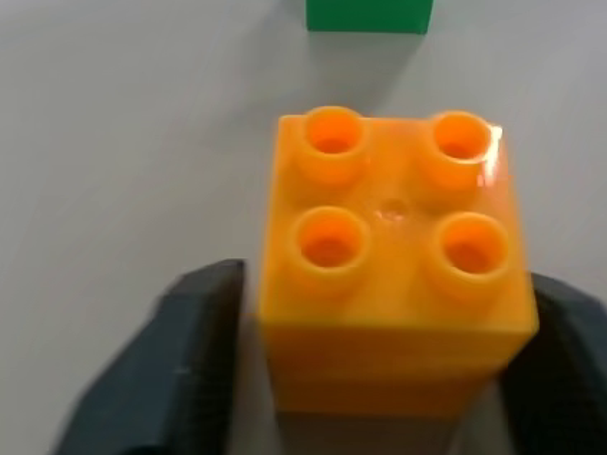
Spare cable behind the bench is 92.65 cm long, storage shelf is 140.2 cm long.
Operator: distance camera the orange cube at column 389, row 260
I need it in inches. Digits only.
Robot: 2.9
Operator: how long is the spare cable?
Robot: The spare cable is 92.65 cm long.
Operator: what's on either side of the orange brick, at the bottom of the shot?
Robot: dark gripper fingers
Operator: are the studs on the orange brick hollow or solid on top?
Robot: The studs are hollow on top.
Operator: depth from camera for the spot at pixel column 472, row 184
I need it in inches. Digits only.
Robot: 3.1
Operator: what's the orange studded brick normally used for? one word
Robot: Building
Operator: Give me the range from the camera to the spot at pixel column 568, row 319. I need it in inches. Digits only.
Robot: 3.0
